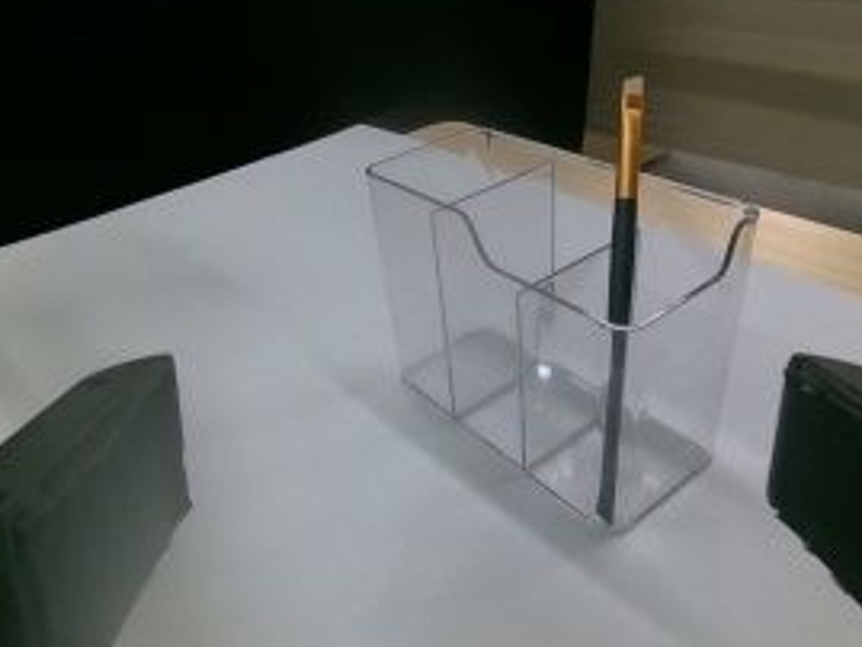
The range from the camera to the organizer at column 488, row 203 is 25.0 cm.
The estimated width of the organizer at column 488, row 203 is 13.1 cm.
